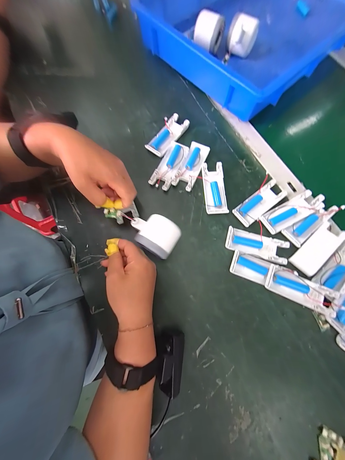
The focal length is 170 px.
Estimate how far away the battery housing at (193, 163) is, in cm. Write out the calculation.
Opposite edges: (197, 142), (175, 186)
Actual size: about 9.7 cm
Size in the image = sqrt((197 - 175)^2 + (186 - 142)^2) = 49 px
Depth = focal length * actual size / size in the image = 170 * 9.7 / 49 = 33.7 cm
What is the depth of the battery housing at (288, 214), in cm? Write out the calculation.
Opposite edges: (264, 225), (323, 195)
Actual size: about 11.9 cm
Size in the image = sqrt((323 - 264)^2 + (225 - 195)^2) = 66 px
Depth = focal length * actual size / size in the image = 170 * 11.9 / 66 = 30.7 cm
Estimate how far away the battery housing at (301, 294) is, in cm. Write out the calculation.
Opposite edges: (266, 277), (336, 309)
Actual size: about 12.2 cm
Size in the image = sqrt((336 - 266)^2 + (309 - 277)^2) = 77 px
Depth = focal length * actual size / size in the image = 170 * 12.2 / 77 = 26.9 cm
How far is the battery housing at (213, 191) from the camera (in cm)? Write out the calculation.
Opposite edges: (205, 162), (212, 214)
Actual size: about 10.1 cm
Size in the image = sqrt((212 - 205)^2 + (214 - 162)^2) = 52 px
Depth = focal length * actual size / size in the image = 170 * 10.1 / 52 = 33.0 cm
